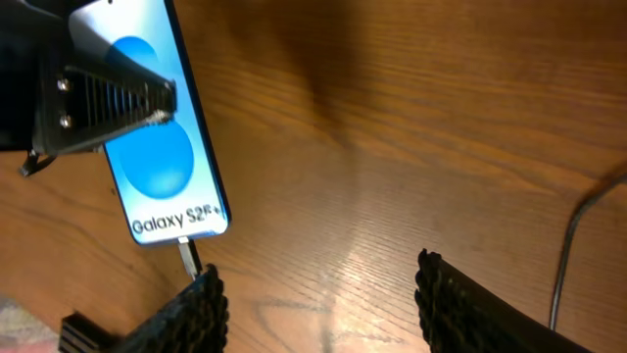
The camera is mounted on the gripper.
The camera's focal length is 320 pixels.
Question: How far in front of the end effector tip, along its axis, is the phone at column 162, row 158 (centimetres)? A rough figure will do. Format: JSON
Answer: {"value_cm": 11}

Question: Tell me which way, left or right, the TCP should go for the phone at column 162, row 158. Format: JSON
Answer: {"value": "left"}

